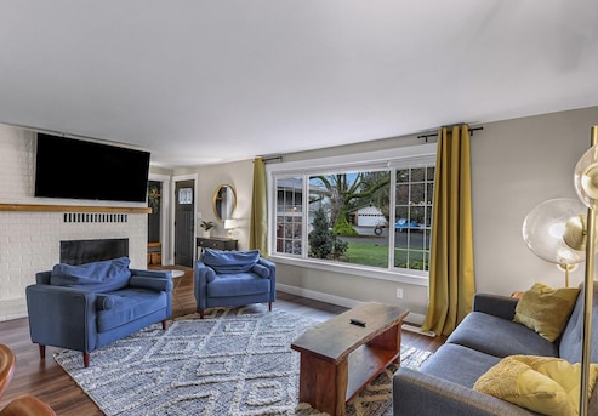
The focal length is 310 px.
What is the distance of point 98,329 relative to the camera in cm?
242

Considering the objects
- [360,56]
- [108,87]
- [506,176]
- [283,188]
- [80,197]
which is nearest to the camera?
[360,56]

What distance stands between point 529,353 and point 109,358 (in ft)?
10.0

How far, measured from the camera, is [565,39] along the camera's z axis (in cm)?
173

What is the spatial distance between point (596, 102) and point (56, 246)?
5.88 m

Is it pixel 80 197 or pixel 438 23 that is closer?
pixel 438 23

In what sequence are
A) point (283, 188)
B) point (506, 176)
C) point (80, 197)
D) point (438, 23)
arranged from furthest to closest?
point (283, 188) > point (80, 197) > point (506, 176) > point (438, 23)

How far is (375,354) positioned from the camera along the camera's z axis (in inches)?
99.6

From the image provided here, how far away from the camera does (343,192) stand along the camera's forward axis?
453 centimetres

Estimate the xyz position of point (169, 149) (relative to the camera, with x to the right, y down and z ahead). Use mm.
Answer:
(-1972, -873, 4729)

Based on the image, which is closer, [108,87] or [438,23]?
[438,23]

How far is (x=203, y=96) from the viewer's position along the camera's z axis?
259cm

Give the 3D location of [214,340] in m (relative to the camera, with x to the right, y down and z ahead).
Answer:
(-0.81, 1.26, 2.93)

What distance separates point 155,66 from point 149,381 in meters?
2.20

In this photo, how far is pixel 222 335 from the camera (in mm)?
3042

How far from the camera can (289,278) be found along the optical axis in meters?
4.87

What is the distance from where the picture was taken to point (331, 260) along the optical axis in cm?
456

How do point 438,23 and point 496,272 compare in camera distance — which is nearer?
point 438,23

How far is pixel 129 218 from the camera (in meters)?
4.72

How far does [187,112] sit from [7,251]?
2.77 metres

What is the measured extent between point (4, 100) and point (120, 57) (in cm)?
168

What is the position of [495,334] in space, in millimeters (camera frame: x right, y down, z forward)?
(1326, 857, 2110)

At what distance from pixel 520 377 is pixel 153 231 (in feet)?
23.0
